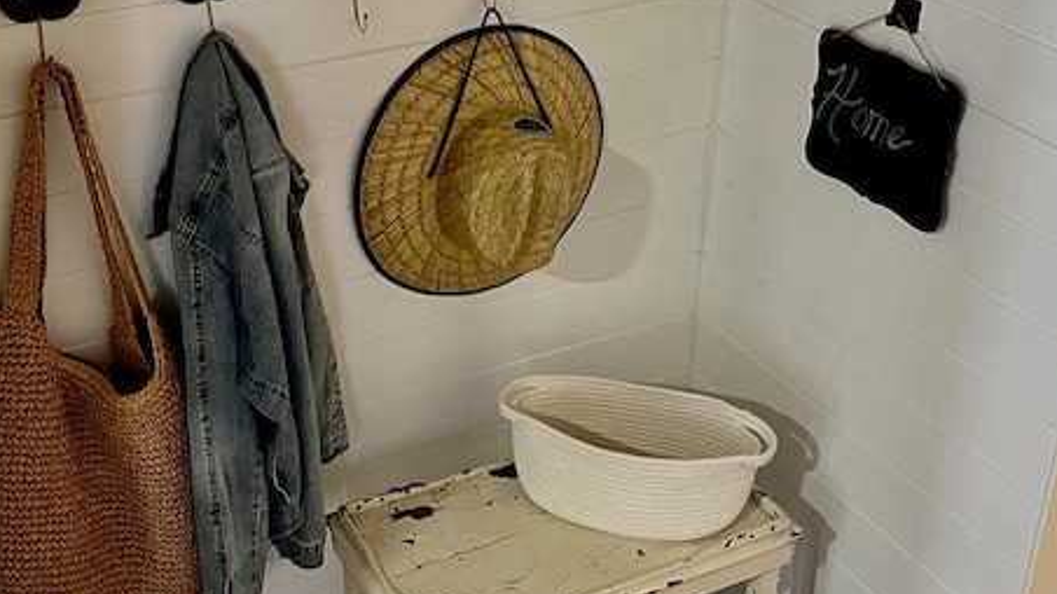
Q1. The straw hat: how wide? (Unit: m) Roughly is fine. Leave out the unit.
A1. 0.3

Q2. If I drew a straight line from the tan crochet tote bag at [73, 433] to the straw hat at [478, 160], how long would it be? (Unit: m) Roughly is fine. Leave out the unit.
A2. 0.5

